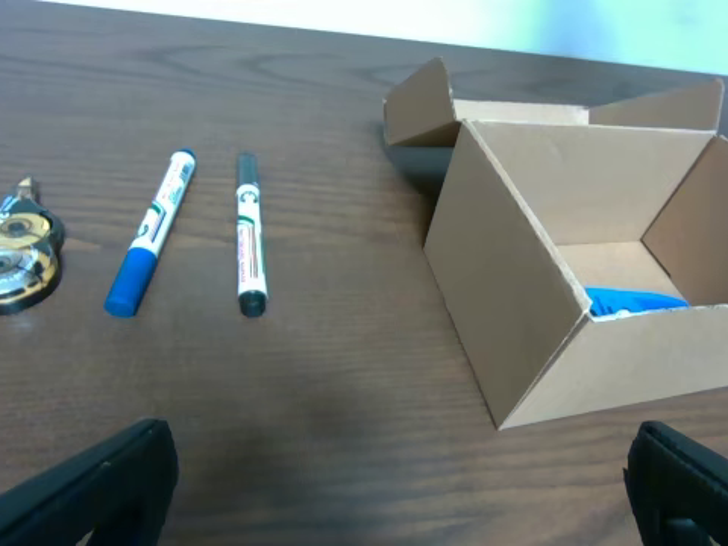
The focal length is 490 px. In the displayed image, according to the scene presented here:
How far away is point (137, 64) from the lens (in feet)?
1.462

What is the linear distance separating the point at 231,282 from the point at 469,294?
0.451ft

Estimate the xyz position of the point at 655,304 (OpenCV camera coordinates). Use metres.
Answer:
(0.191, 0.020, 0.308)

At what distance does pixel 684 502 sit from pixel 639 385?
20.5 centimetres

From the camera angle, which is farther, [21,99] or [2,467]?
[21,99]

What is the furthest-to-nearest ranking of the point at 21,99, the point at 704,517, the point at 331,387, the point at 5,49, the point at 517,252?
the point at 5,49, the point at 21,99, the point at 331,387, the point at 517,252, the point at 704,517

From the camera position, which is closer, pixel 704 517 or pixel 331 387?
pixel 704 517

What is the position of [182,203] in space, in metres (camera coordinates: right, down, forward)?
(-0.118, -0.045, 0.332)

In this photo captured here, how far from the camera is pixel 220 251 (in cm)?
30.8

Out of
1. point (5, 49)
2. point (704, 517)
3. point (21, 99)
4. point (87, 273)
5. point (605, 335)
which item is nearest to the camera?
point (704, 517)

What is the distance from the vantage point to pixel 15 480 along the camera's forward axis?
0.206 m

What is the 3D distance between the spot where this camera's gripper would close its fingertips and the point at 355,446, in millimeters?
147

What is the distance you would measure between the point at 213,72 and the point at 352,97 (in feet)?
0.420

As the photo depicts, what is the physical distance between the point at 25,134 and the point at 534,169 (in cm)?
34.9

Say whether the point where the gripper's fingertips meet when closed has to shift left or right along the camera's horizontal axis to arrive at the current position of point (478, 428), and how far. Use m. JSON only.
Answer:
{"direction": "right", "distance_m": 0.053}

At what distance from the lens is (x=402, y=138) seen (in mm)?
342

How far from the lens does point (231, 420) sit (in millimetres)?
235

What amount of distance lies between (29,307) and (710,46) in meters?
0.860

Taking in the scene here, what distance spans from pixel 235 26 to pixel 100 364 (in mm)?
422

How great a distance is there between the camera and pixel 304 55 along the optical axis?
0.513 meters

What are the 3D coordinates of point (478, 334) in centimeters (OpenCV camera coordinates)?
(6.3, 3.4, 26.6)

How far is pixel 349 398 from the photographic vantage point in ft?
0.824

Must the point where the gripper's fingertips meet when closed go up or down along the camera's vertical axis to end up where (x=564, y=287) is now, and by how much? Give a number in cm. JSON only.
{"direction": "up", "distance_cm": 2.8}

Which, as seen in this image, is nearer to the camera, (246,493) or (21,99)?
(246,493)

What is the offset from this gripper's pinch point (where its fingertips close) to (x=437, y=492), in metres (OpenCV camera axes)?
(0.028, 0.067, 0.129)

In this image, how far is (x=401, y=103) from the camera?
34.2cm

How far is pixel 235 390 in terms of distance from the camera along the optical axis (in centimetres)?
24.6
